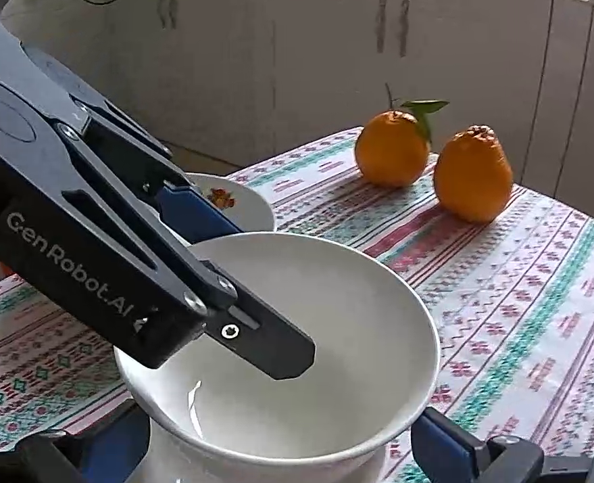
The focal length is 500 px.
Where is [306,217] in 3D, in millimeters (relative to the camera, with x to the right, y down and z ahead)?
(9, -23, 475)

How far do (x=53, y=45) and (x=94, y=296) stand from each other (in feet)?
6.228

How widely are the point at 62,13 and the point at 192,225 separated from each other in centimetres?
181.9

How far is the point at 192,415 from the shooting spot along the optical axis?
16.2 cm

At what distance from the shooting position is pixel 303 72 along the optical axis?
1.341 meters

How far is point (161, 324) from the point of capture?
0.324 feet

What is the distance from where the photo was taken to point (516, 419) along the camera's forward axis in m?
0.278

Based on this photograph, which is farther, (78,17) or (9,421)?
(78,17)

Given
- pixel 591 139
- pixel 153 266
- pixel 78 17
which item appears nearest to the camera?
pixel 153 266

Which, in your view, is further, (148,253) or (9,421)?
(9,421)

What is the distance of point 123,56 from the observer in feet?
5.944

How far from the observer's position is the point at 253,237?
193mm

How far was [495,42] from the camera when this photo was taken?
3.198 feet

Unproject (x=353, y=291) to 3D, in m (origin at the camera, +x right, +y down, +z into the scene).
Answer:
(0.021, 0.019, 0.187)

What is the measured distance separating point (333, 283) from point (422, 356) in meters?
0.049

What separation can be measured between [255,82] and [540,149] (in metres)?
0.841

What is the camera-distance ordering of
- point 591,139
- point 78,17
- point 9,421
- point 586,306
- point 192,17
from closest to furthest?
point 9,421
point 586,306
point 591,139
point 192,17
point 78,17

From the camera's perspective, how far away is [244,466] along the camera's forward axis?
10.7 centimetres

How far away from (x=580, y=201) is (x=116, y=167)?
42.08 inches

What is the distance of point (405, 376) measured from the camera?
158 millimetres

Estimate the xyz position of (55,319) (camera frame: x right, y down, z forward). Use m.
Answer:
(-0.179, 0.055, 0.341)

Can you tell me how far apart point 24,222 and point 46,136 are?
3.3 cm

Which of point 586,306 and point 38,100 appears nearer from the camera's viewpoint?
point 38,100
